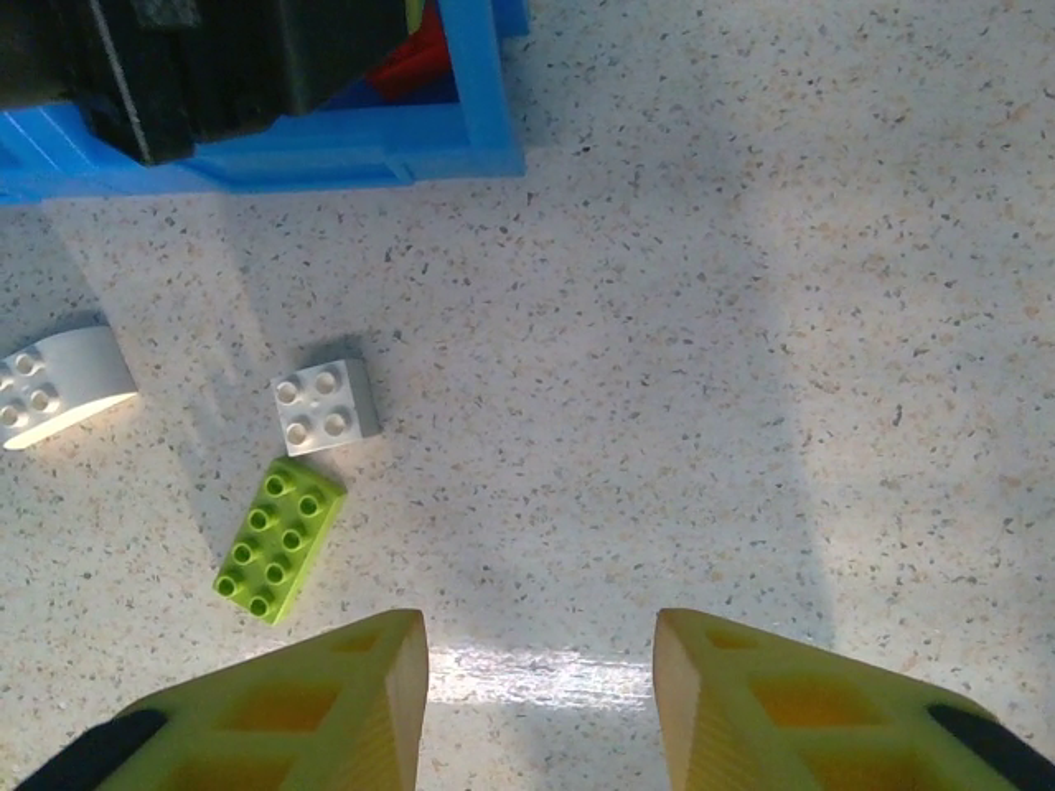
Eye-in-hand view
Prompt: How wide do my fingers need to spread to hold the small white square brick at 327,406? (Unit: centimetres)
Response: Approximately 3.5cm

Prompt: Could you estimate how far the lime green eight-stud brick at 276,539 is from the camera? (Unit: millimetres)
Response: Approximately 261mm

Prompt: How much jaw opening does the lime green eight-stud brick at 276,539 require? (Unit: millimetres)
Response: Approximately 32mm

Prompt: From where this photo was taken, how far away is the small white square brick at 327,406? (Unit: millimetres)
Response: Approximately 244mm

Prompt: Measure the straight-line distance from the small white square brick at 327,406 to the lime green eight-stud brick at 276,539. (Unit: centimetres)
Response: Approximately 6.3cm

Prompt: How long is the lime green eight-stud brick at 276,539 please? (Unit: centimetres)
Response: Approximately 6.4cm

